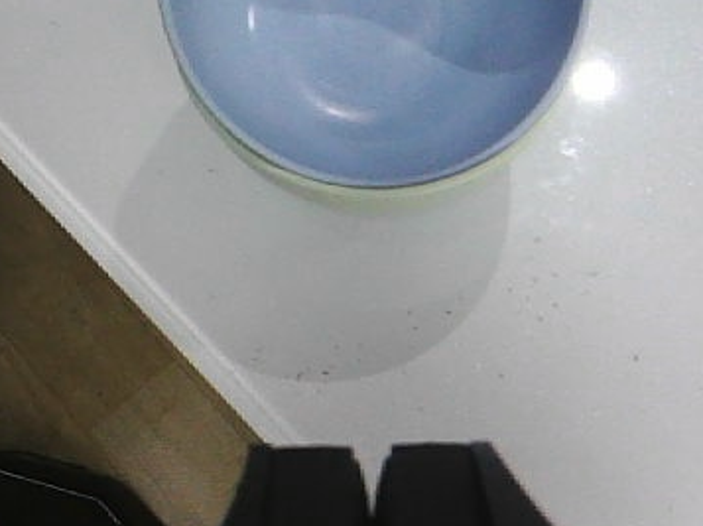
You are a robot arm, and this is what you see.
1. what depth is pixel 156,85 at
I need it in inches. Digits only.
14.7
2. Compute the norm of the vector from pixel 422,170 to pixel 67,188. I need it in inches. Digits only.
5.3
3. How far off is pixel 67,188 from whoever took this picture (inches)? Digits only.
14.2
4. Give me the depth of pixel 422,170. I need it in inches. Digits only.
12.9
